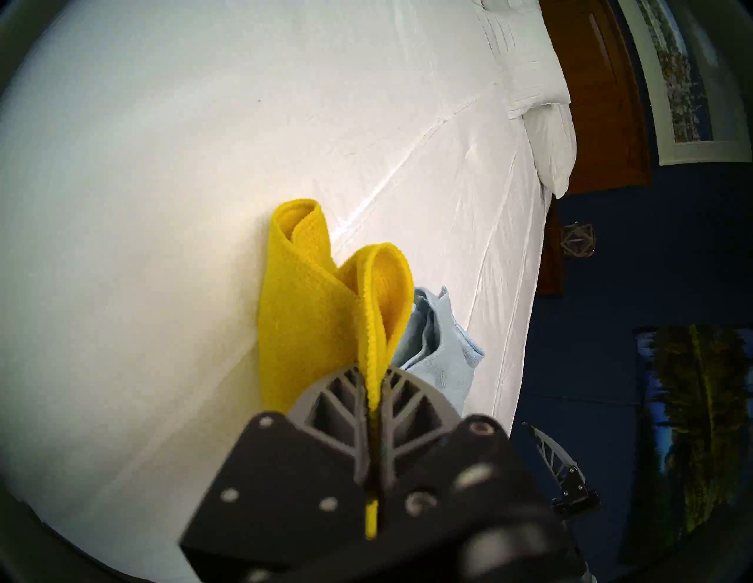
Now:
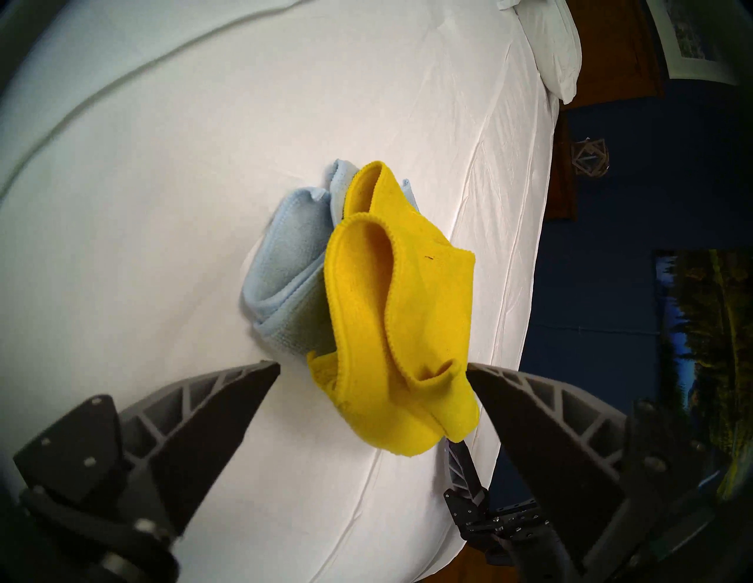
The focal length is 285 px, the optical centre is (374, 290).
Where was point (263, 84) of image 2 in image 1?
[384, 235]
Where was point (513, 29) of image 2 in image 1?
[519, 137]
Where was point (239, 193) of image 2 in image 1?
hidden
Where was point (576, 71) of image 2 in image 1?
[569, 168]
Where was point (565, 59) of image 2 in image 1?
[561, 160]
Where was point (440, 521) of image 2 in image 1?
hidden
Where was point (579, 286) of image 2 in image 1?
[565, 358]
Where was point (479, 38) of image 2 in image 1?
[492, 156]
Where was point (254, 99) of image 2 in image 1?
hidden
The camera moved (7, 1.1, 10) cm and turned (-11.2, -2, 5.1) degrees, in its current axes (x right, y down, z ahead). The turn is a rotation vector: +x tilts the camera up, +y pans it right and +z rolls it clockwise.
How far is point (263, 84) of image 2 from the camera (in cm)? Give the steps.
In image 1: (384, 235)
Lens distortion: too large to triangulate
Depth ≈ 13.6 cm
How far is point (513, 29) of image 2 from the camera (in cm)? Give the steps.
In image 1: (519, 137)
Lens distortion: too large to triangulate
Depth ≈ 65.2 cm
